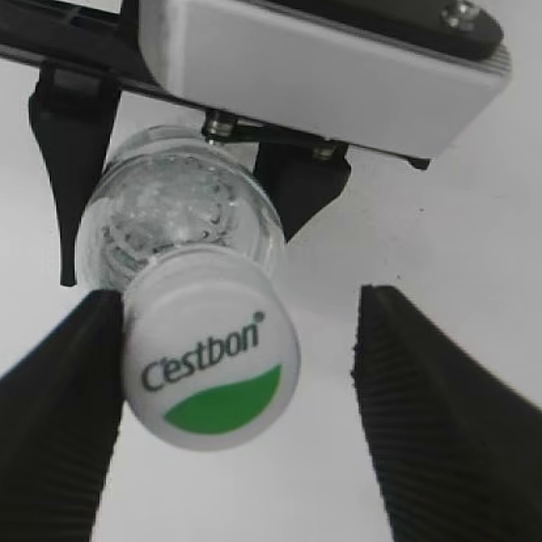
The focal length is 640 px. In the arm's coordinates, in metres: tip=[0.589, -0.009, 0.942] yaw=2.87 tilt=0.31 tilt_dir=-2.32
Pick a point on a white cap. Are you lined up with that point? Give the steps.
White cap: at (212, 359)
Where the gripper would land: (244, 336)
Gap right in the picture ≈ -0.006 m
Gap up in the picture ≈ -0.004 m
Picture right, in the arm's axes = (cos(yaw), sin(yaw)) = (cos(2.87), sin(2.87)) = (-0.963, 0.268)
Picture up, in the arm's axes = (-sin(yaw), cos(yaw)) = (-0.268, -0.963)
Move = gap right × picture right + gap up × picture up = -0.006 × (-0.963, 0.268) + (-0.004) × (-0.268, -0.963) = (0.007, 0.002) m
New position = tip + move = (0.589, -0.009) + (0.007, 0.002) = (0.596, -0.007) m
Length of the move = √(0.007² + 0.002²) = 0.007 m
Lined up (within 0.02 m)? 0.007 < 0.02, so yes
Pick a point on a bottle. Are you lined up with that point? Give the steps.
Bottle: at (180, 233)
Where the gripper would land: (244, 336)
Gap right in the picture ≈ -0.008 m
Gap up in the picture ≈ 0.010 m
Picture right, in the arm's axes = (cos(yaw), sin(yaw)) = (cos(2.87), sin(2.87)) = (-0.963, 0.268)
Picture up, in the arm's axes = (-sin(yaw), cos(yaw)) = (-0.268, -0.963)
Move = gap right × picture right + gap up × picture up = -0.008 × (-0.963, 0.268) + 0.010 × (-0.268, -0.963) = (0.005, -0.012) m
New position = tip + move = (0.589, -0.009) + (0.005, -0.012) = (0.594, -0.021) m
Length of the move = √(0.005² + (-0.012)²) = 0.013 m
Lined up (within 0.02 m)? 0.013 < 0.02, so yes
